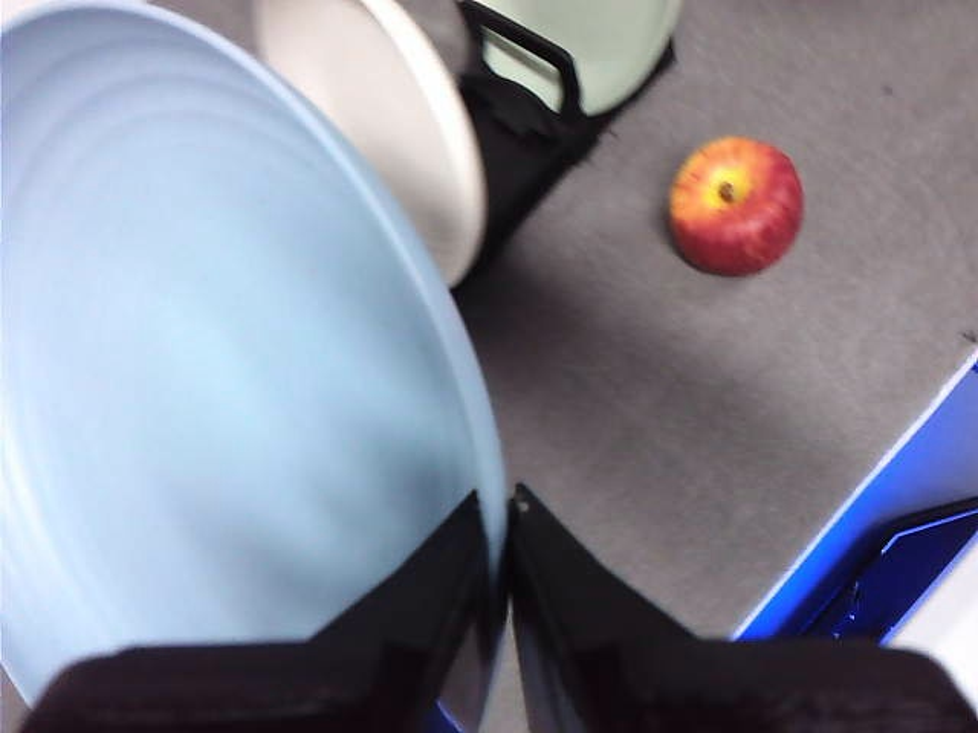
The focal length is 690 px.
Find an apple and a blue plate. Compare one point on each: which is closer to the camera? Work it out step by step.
Apple: pixel (735, 197), depth ≈ 38.2 cm
Blue plate: pixel (246, 416), depth ≈ 18.2 cm
Compare the depths: 18.2 < 38.2
Closer: blue plate
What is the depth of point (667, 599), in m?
0.372
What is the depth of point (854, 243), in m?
0.397
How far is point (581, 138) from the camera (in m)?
0.450
